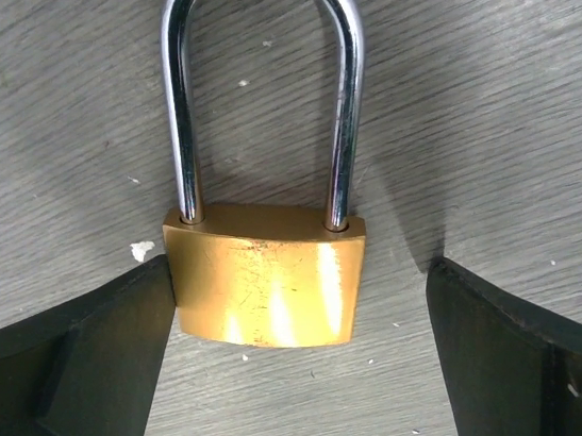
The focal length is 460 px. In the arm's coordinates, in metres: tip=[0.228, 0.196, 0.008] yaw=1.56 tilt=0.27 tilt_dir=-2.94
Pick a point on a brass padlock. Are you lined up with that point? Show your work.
Brass padlock: pixel (265, 260)
Spot straight below the gripper: (298, 267)
Offset right in the picture ≈ -0.008 m
Offset up in the picture ≈ 0.016 m
Picture right, in the arm's axes = (cos(yaw), sin(yaw)) = (cos(1.56), sin(1.56)) = (0.011, 1.000)
Picture up, in the arm's axes = (-sin(yaw), cos(yaw)) = (-1.000, 0.011)
Move = offset right × picture right + offset up × picture up = -0.008 × (0.011, 1.000) + 0.016 × (-1.000, 0.011) = (-0.016, -0.008) m
New position = tip + move = (0.228, 0.196) + (-0.016, -0.008) = (0.212, 0.188) m
Distance to move = √((-0.016)² + (-0.008)²) = 0.018 m
Lined up (within 0.02 m)? 0.018 < 0.02, so yes
